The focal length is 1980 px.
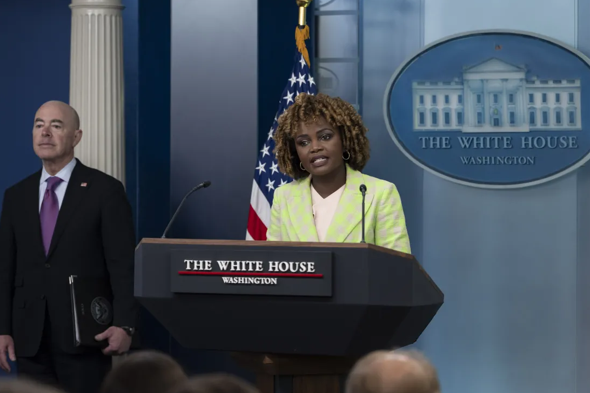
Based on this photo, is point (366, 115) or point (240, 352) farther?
point (366, 115)

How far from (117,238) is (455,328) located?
8.99ft

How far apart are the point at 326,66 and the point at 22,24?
218 centimetres

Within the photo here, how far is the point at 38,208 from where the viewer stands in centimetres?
801

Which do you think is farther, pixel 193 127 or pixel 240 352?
pixel 193 127

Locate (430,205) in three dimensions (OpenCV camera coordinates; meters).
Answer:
(0.70, 0.05, 10.20)

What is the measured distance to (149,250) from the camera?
5414mm

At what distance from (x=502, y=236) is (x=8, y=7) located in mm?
3338

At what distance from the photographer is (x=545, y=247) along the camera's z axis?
32.6 feet

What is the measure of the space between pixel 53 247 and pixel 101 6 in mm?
2177

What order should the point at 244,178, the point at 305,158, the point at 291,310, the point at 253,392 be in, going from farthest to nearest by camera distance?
the point at 244,178, the point at 305,158, the point at 291,310, the point at 253,392

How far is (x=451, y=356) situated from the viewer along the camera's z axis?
10.2 metres

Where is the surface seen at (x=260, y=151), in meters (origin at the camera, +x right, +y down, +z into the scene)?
(-0.16, -0.21, 9.24)

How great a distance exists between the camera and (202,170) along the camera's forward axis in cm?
948

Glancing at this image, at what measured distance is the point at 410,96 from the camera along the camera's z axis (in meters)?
10.1

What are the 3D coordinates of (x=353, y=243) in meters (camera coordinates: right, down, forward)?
(0.15, 0.12, 5.17)

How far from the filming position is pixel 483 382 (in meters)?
10.1

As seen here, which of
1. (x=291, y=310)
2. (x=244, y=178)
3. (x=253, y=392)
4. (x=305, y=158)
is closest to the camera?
(x=253, y=392)

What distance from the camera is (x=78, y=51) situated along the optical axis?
32.1 feet

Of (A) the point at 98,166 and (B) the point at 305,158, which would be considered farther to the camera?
(A) the point at 98,166

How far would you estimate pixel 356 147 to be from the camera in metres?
6.64

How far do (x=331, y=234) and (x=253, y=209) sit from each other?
270cm

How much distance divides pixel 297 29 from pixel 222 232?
1102mm
